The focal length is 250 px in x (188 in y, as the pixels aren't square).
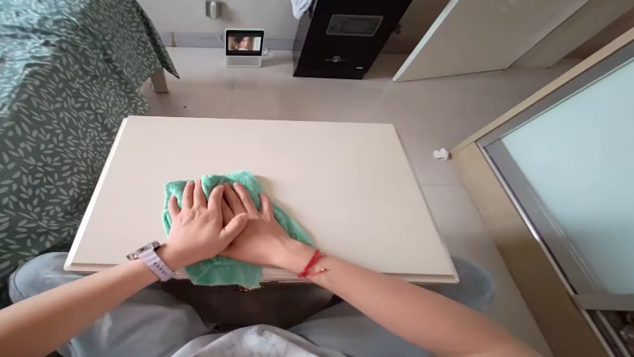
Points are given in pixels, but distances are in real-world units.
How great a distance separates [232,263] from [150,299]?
0.210 meters

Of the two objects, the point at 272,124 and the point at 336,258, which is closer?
the point at 336,258

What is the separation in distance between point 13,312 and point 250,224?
274mm

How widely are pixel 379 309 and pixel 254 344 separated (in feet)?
0.637

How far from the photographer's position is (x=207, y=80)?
1421 mm

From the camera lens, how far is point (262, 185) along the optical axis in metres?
0.415

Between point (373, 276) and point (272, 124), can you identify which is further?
point (272, 124)

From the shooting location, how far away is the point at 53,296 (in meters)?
0.150

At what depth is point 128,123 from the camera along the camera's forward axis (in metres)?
0.428

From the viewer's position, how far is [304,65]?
5.168ft

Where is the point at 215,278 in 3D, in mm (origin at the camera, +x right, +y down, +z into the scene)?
(-123, 169, 280)

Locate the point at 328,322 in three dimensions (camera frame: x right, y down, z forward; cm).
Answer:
(3.1, 38.1, 48.4)

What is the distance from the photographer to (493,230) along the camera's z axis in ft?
4.654

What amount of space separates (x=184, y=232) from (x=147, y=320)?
0.718 feet

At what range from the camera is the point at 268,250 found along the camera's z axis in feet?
0.992

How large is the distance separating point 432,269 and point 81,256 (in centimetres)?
50.0

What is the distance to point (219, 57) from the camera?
1.553 m

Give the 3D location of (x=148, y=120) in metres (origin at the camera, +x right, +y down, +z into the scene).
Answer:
(-0.319, -0.157, 0.447)

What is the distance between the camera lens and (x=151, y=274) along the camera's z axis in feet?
0.704

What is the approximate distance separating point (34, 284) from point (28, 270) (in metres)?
0.033
